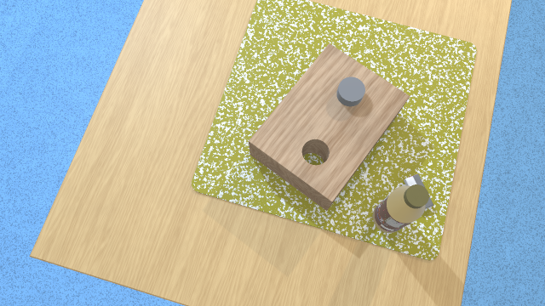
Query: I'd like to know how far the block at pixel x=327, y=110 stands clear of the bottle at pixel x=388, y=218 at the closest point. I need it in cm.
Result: 6
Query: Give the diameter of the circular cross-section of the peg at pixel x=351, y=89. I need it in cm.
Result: 4
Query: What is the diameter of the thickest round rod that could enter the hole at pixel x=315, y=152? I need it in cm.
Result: 4
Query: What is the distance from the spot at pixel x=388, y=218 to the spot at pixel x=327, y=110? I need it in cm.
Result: 19
